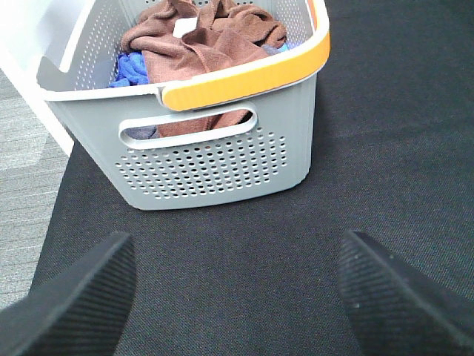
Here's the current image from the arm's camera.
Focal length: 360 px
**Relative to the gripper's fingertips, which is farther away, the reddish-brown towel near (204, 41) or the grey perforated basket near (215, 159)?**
the reddish-brown towel

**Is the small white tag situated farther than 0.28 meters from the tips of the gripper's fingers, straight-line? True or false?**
true

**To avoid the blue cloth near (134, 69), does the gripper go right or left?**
right

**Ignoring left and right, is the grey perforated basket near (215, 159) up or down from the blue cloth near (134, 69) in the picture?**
down

